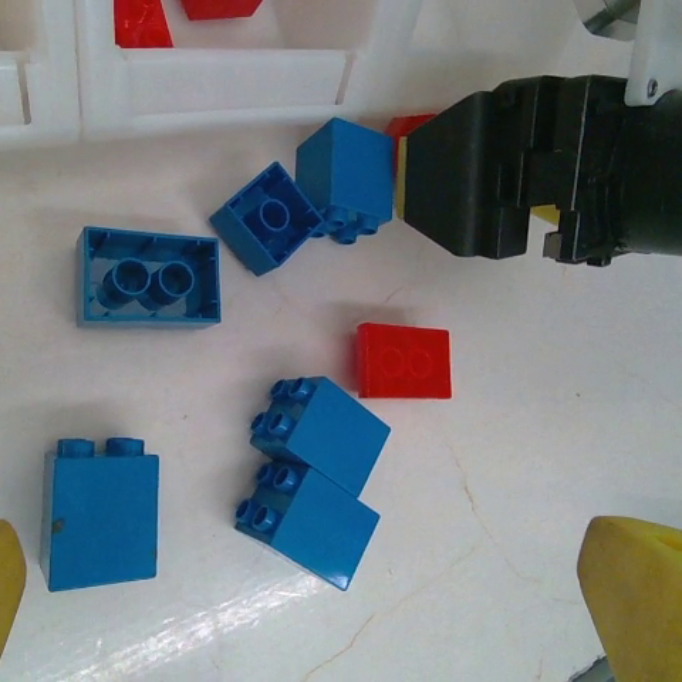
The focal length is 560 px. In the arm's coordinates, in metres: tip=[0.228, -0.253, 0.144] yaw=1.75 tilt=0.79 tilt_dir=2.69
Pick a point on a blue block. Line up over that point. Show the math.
Blue block: at (98, 532)
Where the gripper would land: (143, 495)
Offset right in the picture ~ -0.013 m
Offset up in the picture ~ -0.010 m
Picture right, in the arm's axes = (cos(yaw), sin(yaw)) = (cos(1.75), sin(1.75)) = (-0.178, 0.984)
Picture up, in the arm's axes = (-sin(yaw), cos(yaw)) = (-0.984, -0.178)
Move = offset right * picture right + offset up * picture up = -0.013 * (-0.178, 0.984) + (-0.010) * (-0.984, -0.178) = (0.012, -0.011) m
Target = tip + move = (0.228, -0.253) + (0.012, -0.011) = (0.240, -0.264) m
Distance to move = sqrt(0.012**2 + (-0.011)**2) = 0.016 m
Lined up before moving (within 0.02 m)? 0.016 < 0.02, so yes
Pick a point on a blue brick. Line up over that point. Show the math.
Blue brick: at (316, 426)
Where the gripper would land: (143, 495)
Offset right in the picture ~ 0.064 m
Offset up in the picture ~ 0.021 m
Picture right, in the arm's axes = (cos(yaw), sin(yaw)) = (cos(1.75), sin(1.75)) = (-0.178, 0.984)
Picture up, in the arm's axes = (-sin(yaw), cos(yaw)) = (-0.984, -0.178)
Move = offset right * picture right + offset up * picture up = 0.064 * (-0.178, 0.984) + 0.021 * (-0.984, -0.178) = (-0.032, 0.059) m
Target = tip + move = (0.228, -0.253) + (-0.032, 0.059) = (0.196, -0.194) m
Distance to move = sqrt((-0.032)**2 + 0.059**2) = 0.067 m
Lined up before moving (within 0.02 m)? 0.067 >= 0.02, so no
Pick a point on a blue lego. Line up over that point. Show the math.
Blue lego: at (269, 219)
Where the gripper would land: (143, 495)
Offset right in the picture ~ 0.052 m
Offset up in the picture ~ 0.105 m
Picture right, in the arm's axes = (cos(yaw), sin(yaw)) = (cos(1.75), sin(1.75)) = (-0.178, 0.984)
Picture up, in the arm's axes = (-sin(yaw), cos(yaw)) = (-0.984, -0.178)
Move = offset right * picture right + offset up * picture up = 0.052 * (-0.178, 0.984) + 0.105 * (-0.984, -0.178) = (-0.113, 0.032) m
Target = tip + move = (0.228, -0.253) + (-0.113, 0.032) = (0.115, -0.221) m
Distance to move = sqrt((-0.113)**2 + 0.032**2) = 0.117 m
Lined up before moving (within 0.02 m)? 0.117 >= 0.02, so no
